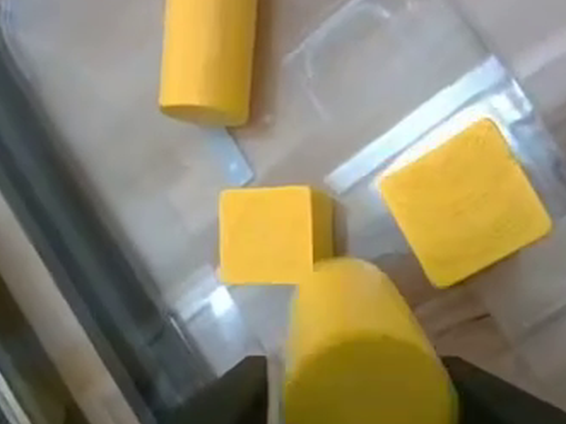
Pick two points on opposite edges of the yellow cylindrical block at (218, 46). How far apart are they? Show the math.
Actual size ~ 2.9 cm
Opposite edges: (164, 43), (251, 49)
Size in the image = sqrt((251 - 164)**2 + (49 - 43)**2) = 87 px
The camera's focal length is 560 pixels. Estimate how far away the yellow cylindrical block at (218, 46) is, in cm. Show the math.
Distance = focal length * actual size / size in the image = 560 * 2.9 / 87 = 18.7 cm
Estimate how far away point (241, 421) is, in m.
0.08
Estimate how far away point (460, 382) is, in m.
0.09
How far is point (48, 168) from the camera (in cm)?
21.1
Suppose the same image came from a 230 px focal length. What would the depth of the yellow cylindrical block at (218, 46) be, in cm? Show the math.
Distance = focal length * actual size / size in the image = 230 * 2.9 / 87 = 7.7 cm
